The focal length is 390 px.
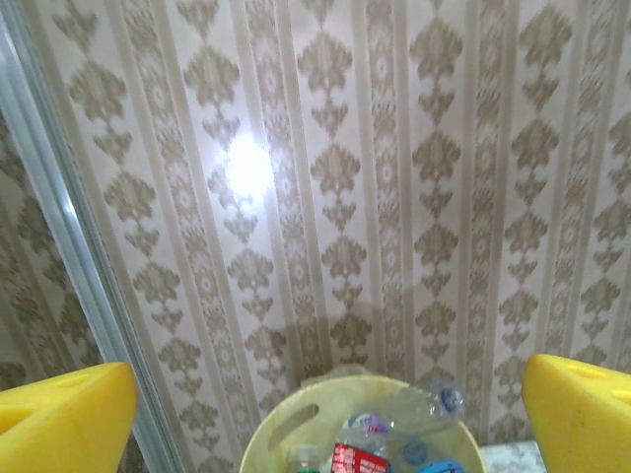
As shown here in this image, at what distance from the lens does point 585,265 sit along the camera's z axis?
0.615 m

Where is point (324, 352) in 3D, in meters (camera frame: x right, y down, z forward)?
(0.010, 0.194, 0.645)

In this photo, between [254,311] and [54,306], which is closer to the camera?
[54,306]

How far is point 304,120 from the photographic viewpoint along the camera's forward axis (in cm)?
50.2

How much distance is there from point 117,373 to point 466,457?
45.3 cm

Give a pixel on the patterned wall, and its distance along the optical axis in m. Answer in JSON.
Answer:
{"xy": [394, 148], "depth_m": 0.523}

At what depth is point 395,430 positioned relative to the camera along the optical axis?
455 mm

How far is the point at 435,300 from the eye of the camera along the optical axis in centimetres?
62.1

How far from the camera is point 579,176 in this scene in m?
0.557

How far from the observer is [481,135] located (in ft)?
1.722

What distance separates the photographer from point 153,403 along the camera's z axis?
2.088 ft

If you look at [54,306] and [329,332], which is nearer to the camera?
[54,306]

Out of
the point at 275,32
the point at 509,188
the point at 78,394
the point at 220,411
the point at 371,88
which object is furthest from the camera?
the point at 220,411

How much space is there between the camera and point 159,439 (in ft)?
2.143

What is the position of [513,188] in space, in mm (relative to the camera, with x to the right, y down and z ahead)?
(284, -71, 557)

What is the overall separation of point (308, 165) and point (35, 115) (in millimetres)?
332

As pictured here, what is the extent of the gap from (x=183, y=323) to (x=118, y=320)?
0.093 meters

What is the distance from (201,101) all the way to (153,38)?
86 mm
